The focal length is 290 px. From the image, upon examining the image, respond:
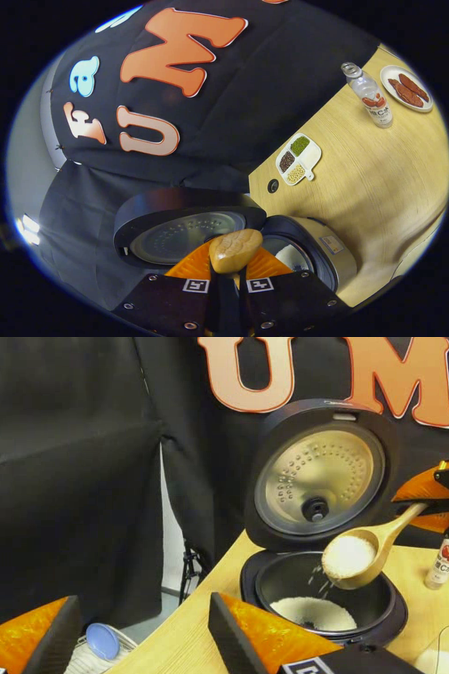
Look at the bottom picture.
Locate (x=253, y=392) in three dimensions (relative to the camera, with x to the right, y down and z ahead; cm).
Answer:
(11.0, -39.1, 82.7)

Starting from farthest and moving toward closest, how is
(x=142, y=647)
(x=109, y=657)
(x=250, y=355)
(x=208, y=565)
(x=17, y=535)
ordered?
(x=208, y=565)
(x=109, y=657)
(x=250, y=355)
(x=17, y=535)
(x=142, y=647)

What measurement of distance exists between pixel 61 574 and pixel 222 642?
0.777m

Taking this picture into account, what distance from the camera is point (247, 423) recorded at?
35.06 inches

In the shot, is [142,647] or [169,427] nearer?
[142,647]

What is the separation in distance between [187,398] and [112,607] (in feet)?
3.474

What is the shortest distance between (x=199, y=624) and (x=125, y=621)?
3.118 feet

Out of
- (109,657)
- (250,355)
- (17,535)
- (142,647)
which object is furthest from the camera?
(109,657)

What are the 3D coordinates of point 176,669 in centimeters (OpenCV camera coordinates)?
(-5.3, 30.3, 38.9)

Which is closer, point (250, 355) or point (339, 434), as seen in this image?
point (339, 434)

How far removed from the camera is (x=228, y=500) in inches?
43.21

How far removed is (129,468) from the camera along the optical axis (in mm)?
891

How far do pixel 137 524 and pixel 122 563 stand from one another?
0.624 ft

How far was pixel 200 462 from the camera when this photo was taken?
42.92 inches

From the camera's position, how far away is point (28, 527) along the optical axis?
0.549 m

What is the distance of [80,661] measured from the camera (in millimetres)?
960

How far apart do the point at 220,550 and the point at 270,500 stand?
89.8 centimetres

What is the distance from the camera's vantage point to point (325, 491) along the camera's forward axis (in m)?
0.428

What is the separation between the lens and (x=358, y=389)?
26.37 inches

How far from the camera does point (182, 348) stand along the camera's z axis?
0.888 meters

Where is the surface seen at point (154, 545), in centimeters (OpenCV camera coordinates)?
(-30.0, 20.5, 122.4)

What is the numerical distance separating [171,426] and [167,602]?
1122 mm

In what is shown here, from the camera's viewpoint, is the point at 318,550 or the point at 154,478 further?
the point at 154,478
